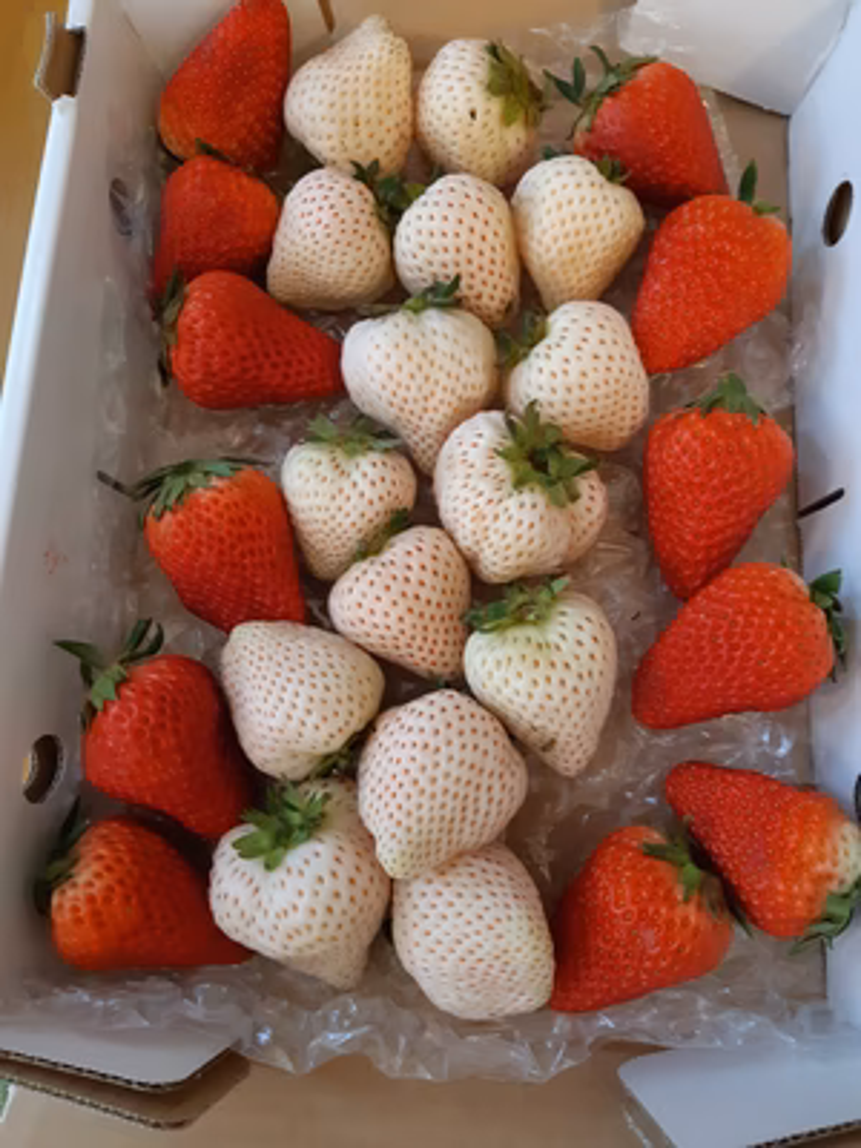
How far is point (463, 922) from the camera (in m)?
0.21
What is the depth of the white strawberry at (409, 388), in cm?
27.1
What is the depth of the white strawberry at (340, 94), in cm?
30.1
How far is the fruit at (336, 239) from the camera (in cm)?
28.4
